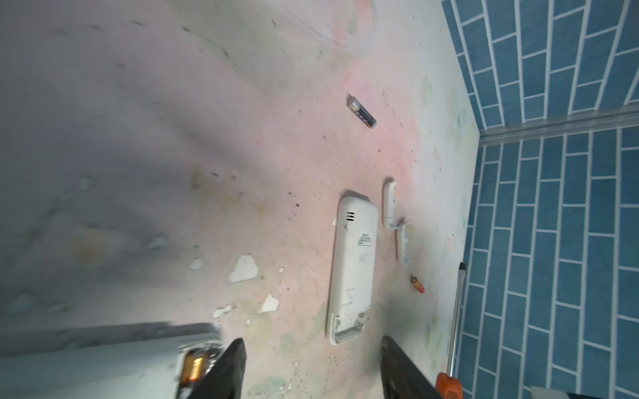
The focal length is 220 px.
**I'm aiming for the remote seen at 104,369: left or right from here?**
Should be left.

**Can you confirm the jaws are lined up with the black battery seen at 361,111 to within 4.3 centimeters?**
No.

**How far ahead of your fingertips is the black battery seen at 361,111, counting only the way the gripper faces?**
The black battery seen at 361,111 is 18.6 centimeters ahead.

